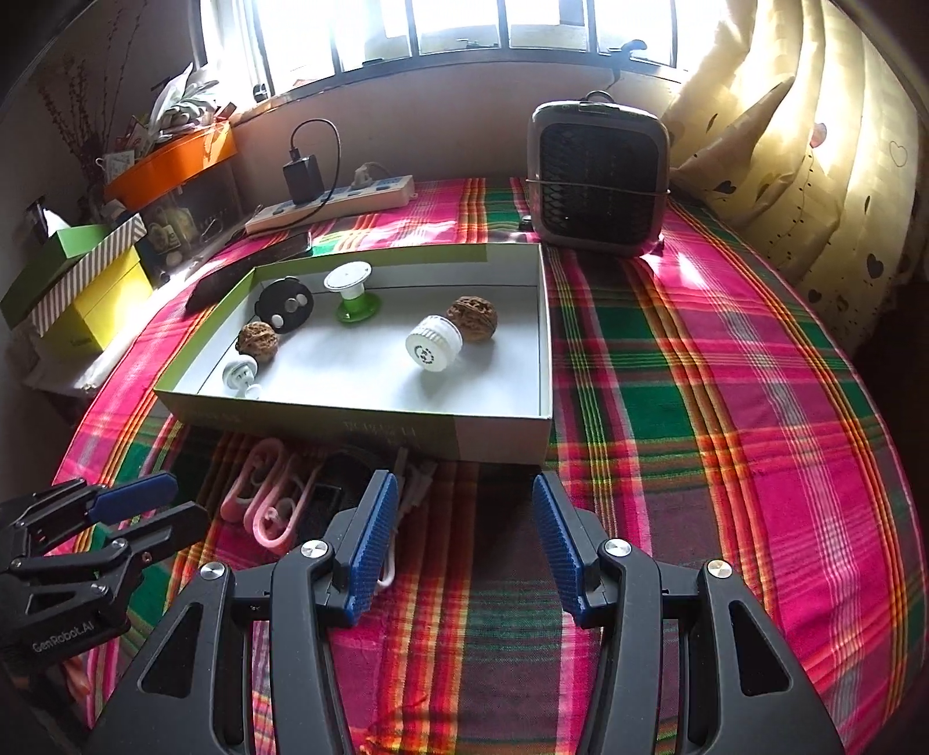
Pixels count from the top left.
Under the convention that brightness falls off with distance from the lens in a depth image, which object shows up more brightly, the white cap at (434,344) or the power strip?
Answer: The white cap.
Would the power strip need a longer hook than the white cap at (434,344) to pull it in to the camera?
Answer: Yes.
